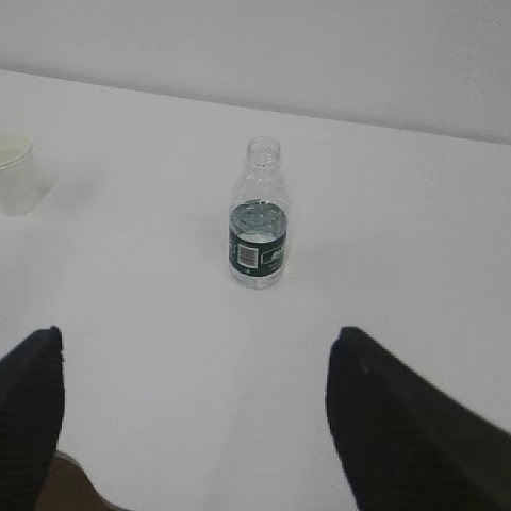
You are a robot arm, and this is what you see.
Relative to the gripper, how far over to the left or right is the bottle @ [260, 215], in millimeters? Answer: 71 mm to the right
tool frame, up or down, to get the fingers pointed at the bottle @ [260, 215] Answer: down
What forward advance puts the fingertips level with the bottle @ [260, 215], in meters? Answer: about 0.359 m
